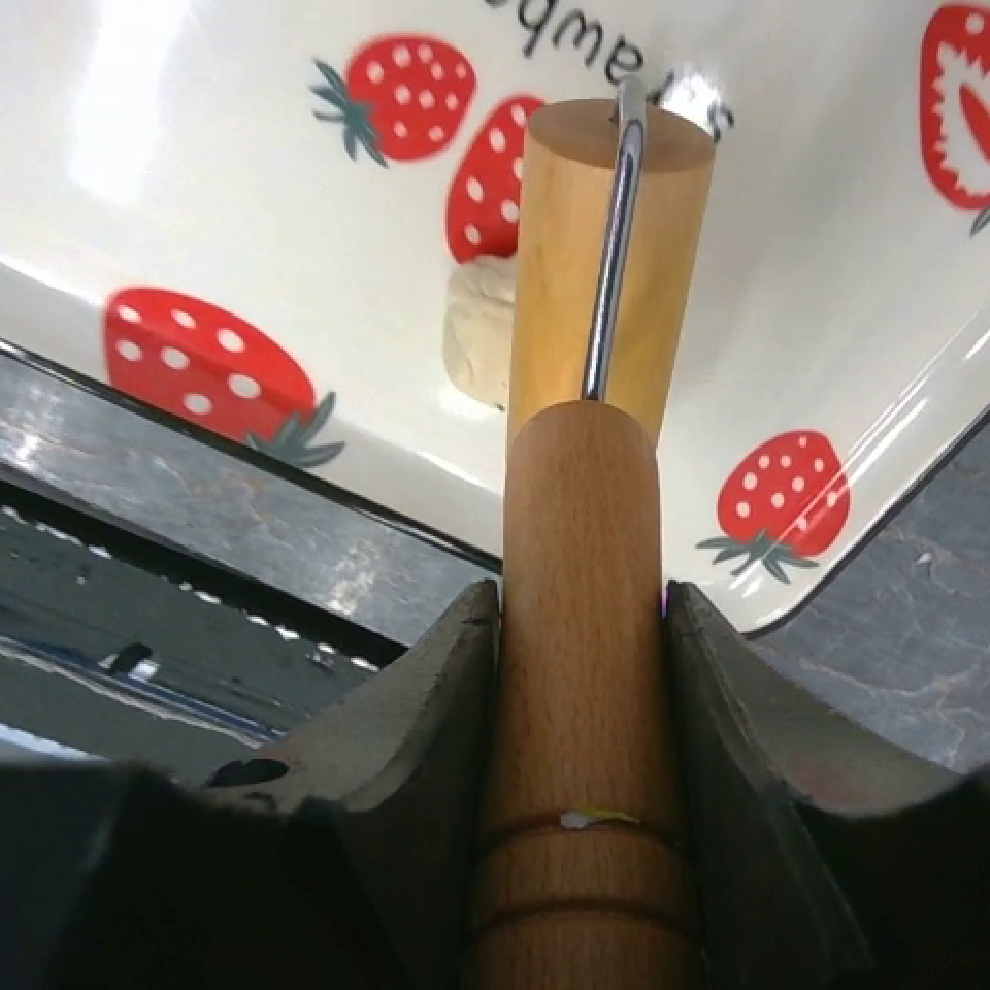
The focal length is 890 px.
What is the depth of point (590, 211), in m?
0.174
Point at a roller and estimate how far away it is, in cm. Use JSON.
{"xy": [582, 885], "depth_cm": 9.8}
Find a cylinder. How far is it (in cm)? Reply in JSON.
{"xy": [570, 139], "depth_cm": 17.6}
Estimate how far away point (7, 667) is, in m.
0.358
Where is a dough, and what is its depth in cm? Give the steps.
Pixel: (479, 287)
Edge pixels: (473, 397), (484, 259)
Apparent size = sqrt((484 - 473)^2 + (397 - 259)^2) = 138 px
Actual size ≈ 4.3 cm
Distance = focal length * actual size / apparent size = 890 * 4.3 / 138 = 27.7 cm
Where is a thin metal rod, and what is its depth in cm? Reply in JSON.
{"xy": [632, 163], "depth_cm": 16.5}
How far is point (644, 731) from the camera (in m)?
0.116
